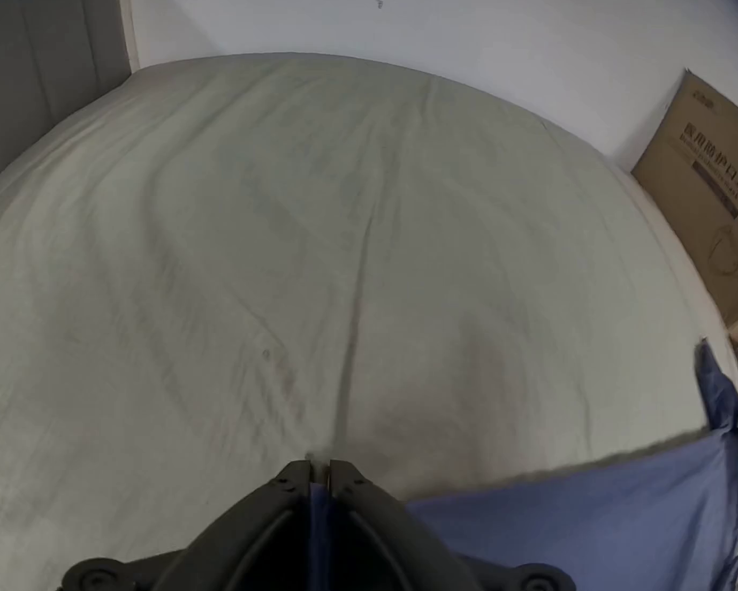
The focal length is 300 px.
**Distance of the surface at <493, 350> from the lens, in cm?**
15.7 centimeters

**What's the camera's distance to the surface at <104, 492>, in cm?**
7.1 centimeters

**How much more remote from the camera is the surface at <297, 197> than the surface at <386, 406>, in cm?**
7.1 centimeters

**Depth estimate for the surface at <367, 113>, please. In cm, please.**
32.3 centimeters

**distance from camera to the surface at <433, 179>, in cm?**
25.0 centimeters

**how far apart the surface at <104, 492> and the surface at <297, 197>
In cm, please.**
20.0 centimeters

